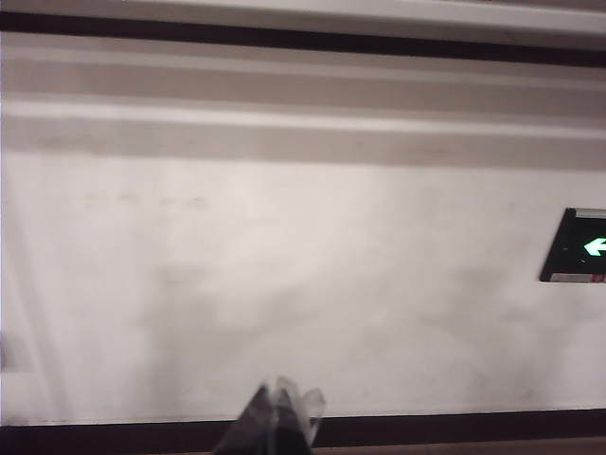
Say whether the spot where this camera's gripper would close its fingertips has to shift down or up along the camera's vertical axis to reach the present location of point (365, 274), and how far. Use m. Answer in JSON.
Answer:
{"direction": "down", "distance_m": 0.047}

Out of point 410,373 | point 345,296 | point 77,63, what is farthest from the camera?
point 410,373

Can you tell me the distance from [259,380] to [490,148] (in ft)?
2.060

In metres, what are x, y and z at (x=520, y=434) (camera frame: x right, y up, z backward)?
(0.519, -0.510, -1.070)

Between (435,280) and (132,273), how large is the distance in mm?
552

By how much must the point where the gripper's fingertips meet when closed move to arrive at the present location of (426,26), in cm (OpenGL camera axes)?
(10.2, 20.0, -25.0)

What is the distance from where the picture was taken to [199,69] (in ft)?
1.958

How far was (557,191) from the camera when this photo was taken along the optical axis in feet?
2.502

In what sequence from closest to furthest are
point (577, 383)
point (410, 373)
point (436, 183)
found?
point (436, 183) < point (410, 373) < point (577, 383)

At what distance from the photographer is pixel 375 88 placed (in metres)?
0.634

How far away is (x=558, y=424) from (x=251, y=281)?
0.903 m

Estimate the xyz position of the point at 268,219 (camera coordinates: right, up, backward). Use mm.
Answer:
(-71, 16, -718)

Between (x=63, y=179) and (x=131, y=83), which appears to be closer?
(x=131, y=83)

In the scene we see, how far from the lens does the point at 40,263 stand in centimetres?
70.6

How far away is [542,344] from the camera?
0.966 meters

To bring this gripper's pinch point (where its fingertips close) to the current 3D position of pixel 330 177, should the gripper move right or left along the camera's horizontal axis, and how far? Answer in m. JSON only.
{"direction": "right", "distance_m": 0.042}

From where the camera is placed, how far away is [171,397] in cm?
88.4

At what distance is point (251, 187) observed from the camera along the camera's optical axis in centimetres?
69.0

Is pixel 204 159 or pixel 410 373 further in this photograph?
pixel 410 373

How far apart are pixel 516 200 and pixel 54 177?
75.5 centimetres

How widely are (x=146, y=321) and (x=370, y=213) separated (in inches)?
17.69

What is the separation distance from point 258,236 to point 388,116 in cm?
28.8

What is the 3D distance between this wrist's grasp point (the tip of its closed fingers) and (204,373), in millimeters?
835

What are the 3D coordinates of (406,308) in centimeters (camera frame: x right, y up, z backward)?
(19.0, -15.8, -85.4)

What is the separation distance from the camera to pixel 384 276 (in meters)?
0.807

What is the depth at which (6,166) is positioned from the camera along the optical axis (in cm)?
62.9

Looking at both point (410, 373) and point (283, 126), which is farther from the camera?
point (410, 373)
